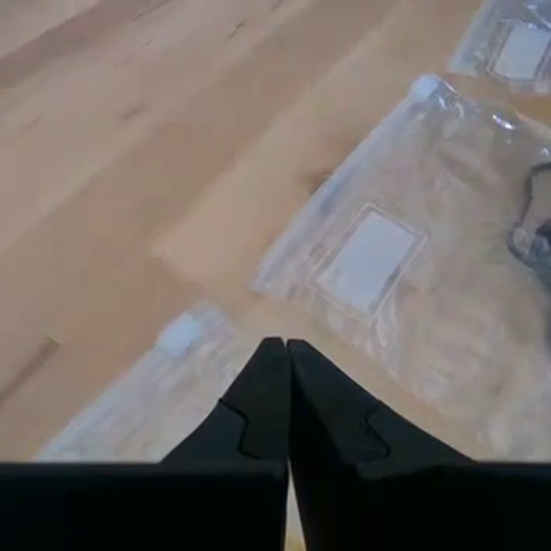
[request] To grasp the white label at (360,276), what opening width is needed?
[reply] ~2.3 cm
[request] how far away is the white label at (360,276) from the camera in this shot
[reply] ~19.0 cm
